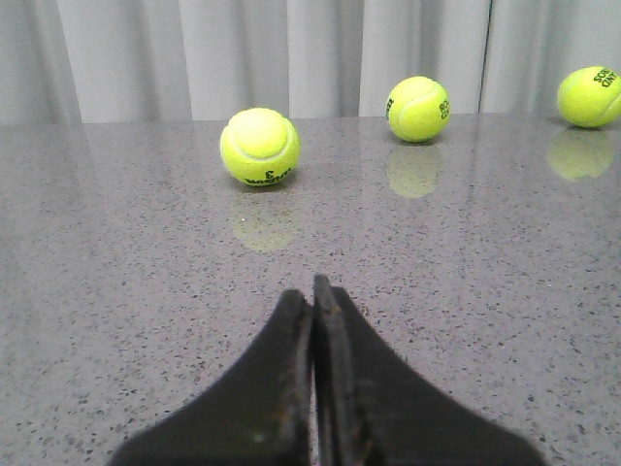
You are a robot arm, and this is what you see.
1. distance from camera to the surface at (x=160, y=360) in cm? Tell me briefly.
23.1cm from the camera.
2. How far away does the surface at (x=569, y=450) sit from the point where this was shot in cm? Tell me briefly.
Depth: 17.5cm.
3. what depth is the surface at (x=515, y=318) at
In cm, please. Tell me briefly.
Approximately 24.6cm.
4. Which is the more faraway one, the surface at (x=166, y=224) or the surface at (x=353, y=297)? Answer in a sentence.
I'd go with the surface at (x=166, y=224).
